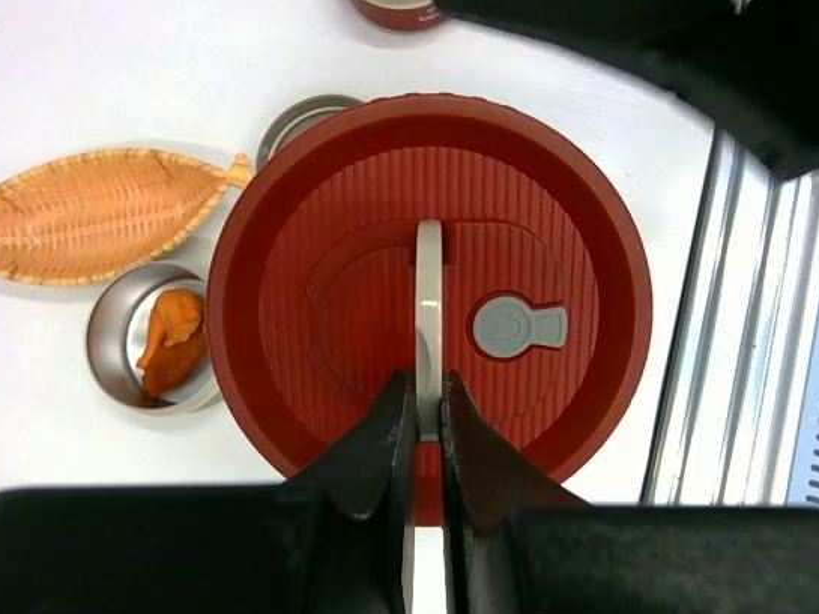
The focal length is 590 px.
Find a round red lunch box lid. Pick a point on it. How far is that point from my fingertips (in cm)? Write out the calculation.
Where the fingertips would meet: at (426, 386), depth: about 14.9 cm
Round red lunch box lid: at (313, 267), depth: about 17.0 cm
Ahead = object depth - fingertip depth = 17.0 - 14.9 = 2.1 cm
Right of the fingertips: about -3.2 cm
Down from the fingertips: about -3.1 cm
Straight-line distance = sqrt(ahead^2 + right^2 + down^2) = sqrt(2.1^2 + (-3.2)^2 + (-3.1)^2) = 4.9 cm
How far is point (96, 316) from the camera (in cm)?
44.0
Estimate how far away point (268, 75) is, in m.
0.497
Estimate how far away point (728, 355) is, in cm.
43.3
